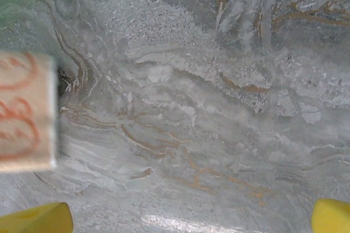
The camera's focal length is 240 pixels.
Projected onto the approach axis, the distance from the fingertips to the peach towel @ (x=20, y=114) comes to 15 centimetres.
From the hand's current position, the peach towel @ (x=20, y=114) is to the left.
